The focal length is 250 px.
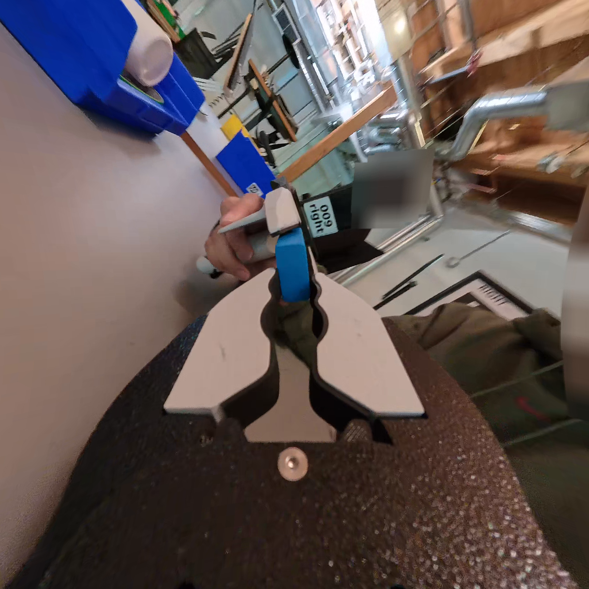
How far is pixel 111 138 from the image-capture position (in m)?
0.282

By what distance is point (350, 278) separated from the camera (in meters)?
4.164

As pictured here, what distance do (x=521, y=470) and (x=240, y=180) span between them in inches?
31.43

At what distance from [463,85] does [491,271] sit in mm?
2427

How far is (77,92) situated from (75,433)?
0.321 m

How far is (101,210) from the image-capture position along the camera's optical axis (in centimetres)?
20.1

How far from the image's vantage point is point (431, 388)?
68 millimetres

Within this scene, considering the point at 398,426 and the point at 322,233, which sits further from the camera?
the point at 322,233

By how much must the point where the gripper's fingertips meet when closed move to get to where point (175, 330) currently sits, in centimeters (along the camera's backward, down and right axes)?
(-5.1, 3.9, -9.3)

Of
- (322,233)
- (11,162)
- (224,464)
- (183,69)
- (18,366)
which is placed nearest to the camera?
(224,464)

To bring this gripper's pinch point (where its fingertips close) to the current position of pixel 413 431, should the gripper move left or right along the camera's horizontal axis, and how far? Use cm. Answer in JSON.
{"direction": "right", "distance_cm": 2.8}

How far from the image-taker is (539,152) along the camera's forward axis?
2.619 meters

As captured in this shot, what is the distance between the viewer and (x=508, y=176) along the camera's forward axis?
3010mm

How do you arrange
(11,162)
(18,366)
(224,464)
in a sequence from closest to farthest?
1. (224,464)
2. (18,366)
3. (11,162)

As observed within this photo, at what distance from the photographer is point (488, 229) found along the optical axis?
337.4cm

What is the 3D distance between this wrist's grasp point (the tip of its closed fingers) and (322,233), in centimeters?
15.0

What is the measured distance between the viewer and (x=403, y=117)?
9.931 ft

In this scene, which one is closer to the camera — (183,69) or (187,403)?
(187,403)

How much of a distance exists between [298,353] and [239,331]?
0.313 m

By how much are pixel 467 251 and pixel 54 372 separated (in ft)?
13.394

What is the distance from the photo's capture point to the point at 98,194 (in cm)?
20.8

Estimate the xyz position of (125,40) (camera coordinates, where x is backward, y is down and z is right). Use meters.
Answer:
(-0.225, -0.232, -0.154)

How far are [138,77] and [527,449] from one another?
26.19 inches

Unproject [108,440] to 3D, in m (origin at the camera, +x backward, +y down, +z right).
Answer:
(-0.056, 0.033, -0.042)

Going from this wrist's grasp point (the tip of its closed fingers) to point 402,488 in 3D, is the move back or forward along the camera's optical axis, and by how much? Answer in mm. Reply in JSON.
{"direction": "back", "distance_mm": 97}

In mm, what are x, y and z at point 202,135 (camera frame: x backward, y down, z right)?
(-706, -454, -262)
